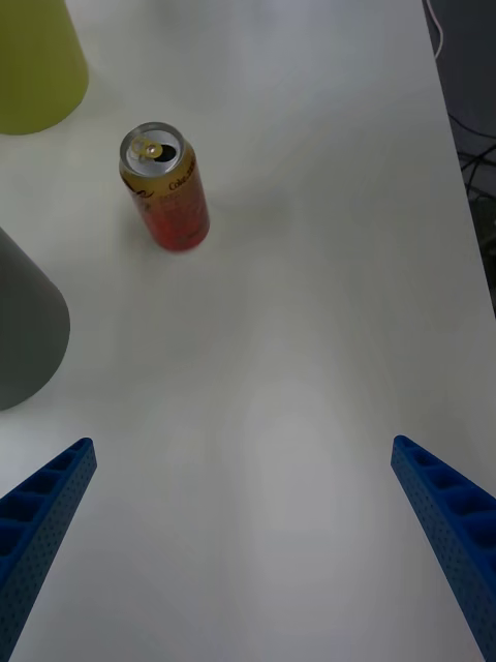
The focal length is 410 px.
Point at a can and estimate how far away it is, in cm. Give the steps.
Pixel: (166, 188)
Edges: (135, 203), (197, 170)
Span in pixels = √((197 - 135)² + (203 - 170)²) = 70 px
True span ≈ 6.0 cm
Distance = focal length × true span / span in pixels = 410 × 6.0 / 70 = 35.1 cm
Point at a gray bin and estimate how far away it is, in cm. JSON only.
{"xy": [26, 332], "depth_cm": 33.9}
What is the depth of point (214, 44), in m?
0.505
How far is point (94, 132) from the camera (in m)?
0.484
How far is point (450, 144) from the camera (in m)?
0.445
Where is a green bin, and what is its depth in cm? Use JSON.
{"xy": [37, 62], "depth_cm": 41.7}
